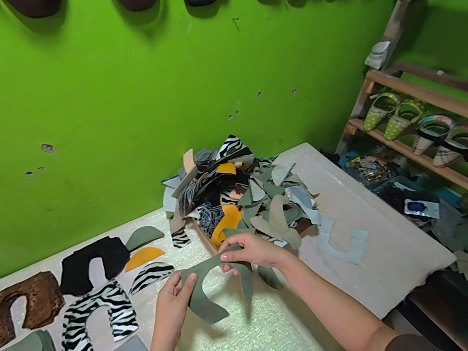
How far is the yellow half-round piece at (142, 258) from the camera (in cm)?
64.1
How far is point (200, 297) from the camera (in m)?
0.391
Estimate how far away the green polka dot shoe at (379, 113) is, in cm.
81.1
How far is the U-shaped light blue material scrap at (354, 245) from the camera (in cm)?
66.7
